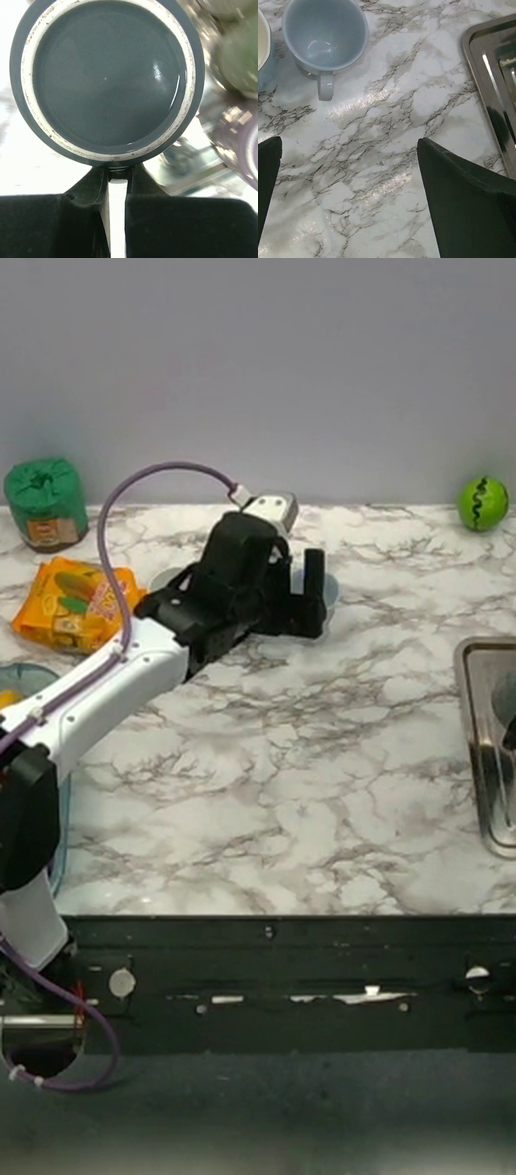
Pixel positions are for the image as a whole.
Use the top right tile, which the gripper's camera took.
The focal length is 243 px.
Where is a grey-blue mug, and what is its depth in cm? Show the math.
Location: (324, 26)
Edge pixels: (294, 60), (363, 13)
Apparent size = sqrt((363 - 294)**2 + (60 - 13)**2) = 83 px
Physical size ~ 8.6 cm
Depth = focal length * physical size / apparent size = 243 * 8.6 / 83 = 25.2 cm
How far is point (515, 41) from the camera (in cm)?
41.9
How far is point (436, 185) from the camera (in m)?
0.12
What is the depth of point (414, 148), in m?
0.35
